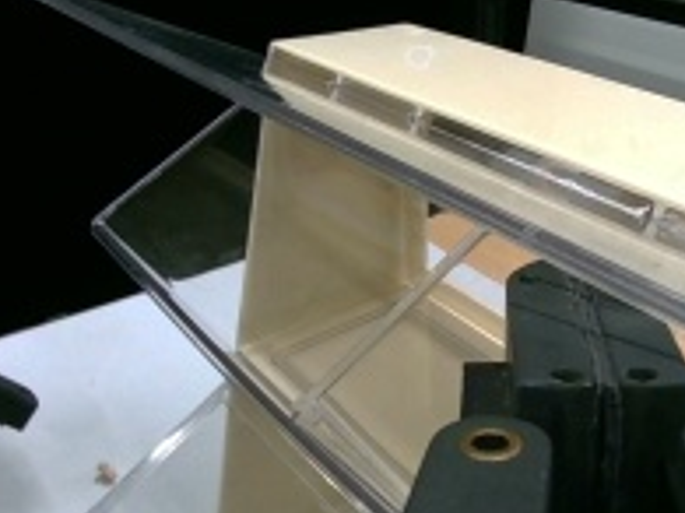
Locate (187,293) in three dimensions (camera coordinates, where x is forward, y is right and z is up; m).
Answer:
(0.244, -0.045, -0.011)

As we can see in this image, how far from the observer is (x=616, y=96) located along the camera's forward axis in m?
0.226

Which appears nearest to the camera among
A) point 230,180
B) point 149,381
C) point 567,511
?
point 567,511

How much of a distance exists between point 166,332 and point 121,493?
0.881 feet

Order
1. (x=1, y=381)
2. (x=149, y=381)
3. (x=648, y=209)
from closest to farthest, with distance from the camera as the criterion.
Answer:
(x=648, y=209)
(x=1, y=381)
(x=149, y=381)

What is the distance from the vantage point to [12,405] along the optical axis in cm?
44.6

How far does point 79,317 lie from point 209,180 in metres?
0.377

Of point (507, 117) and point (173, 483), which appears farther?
point (173, 483)

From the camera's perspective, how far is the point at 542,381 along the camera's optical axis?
0.261 ft

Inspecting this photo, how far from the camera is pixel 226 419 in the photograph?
0.338 meters

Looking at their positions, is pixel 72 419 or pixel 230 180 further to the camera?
pixel 72 419

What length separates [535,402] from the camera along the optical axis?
0.079 m

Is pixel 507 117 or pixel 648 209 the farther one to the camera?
pixel 507 117

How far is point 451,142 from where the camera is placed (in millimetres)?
213

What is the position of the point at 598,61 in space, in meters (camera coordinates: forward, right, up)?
(1.552, 0.540, 0.415)

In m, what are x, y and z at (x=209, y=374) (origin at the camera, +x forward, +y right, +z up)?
(0.539, -0.086, -0.079)

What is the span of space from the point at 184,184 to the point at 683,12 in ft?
3.181

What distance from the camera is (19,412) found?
0.447 m

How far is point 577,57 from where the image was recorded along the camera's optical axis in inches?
62.63

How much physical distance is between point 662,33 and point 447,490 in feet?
5.086

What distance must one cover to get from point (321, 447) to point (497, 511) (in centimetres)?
11.9

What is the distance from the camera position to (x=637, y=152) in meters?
0.184
